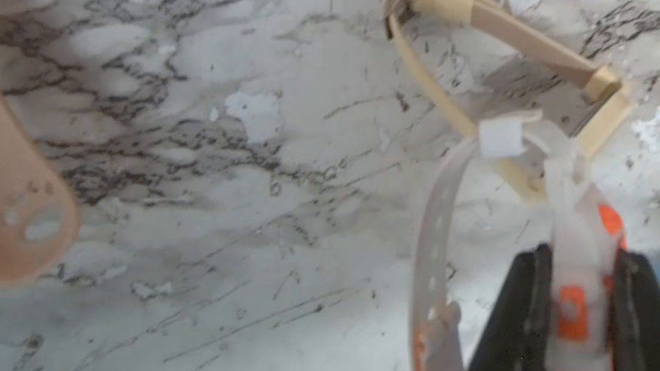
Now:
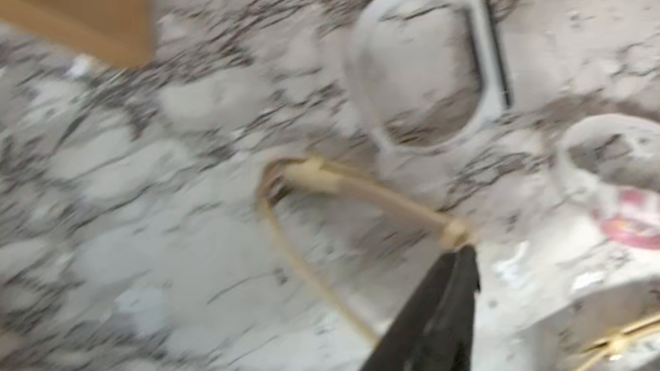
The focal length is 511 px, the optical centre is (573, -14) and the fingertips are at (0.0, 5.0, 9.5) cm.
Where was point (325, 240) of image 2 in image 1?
[451, 71]
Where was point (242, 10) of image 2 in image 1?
out of view
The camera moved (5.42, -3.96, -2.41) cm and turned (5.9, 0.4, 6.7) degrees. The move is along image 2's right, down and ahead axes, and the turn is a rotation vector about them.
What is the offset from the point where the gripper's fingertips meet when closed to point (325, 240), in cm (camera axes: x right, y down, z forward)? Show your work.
Match in image 1: (451, 71)
Lens distortion: small
With the camera's turn undone = (451, 71) rotated by (-5.9, -0.4, -6.7) degrees = (458, 141)
Parallax in x = 458 − 325 = 133 px
Pixels from centre = 458 − 573 = -115 px
Depth = (focal length × move right − pixels from centre × move ahead) / parallax = (511 × 5.42 − (-115) × (-2.41)) / 133 = (2769.62 − 277.15) / 133 = 2492.47 / 133 = 18.7 cm
Right of the camera ≈ -9.1 cm
Down from the camera ≈ 8.7 cm
From the fingertips = (right, down, depth) − fingertips = (-9.1, 8.7, 18.7) − (0.0, 5.0, 9.5) = (-9.1, 3.7, 9.2) cm
Would the fingertips close on that exact spot? no
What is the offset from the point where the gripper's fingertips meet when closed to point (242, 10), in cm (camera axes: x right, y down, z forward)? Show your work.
Match in image 1: out of view, so can't triangulate
Depth ≈ 21.1 cm
Right of the camera = (x − centre x) × depth / focal length = (242 − 573) × 21.1 / 511 = -13.7 cm
Down from the camera = (y − centre y) × depth / focal length = (10 − (-14)) × 21.1 / 511 = 1.0 cm
From the fingertips = (right, down, depth) − fingertips = (-13.7, 1.0, 21.1) − (0.0, 5.0, 9.5) = (-13.7, -4.0, 11.6) cm
Would the fingertips close on that exact spot? no
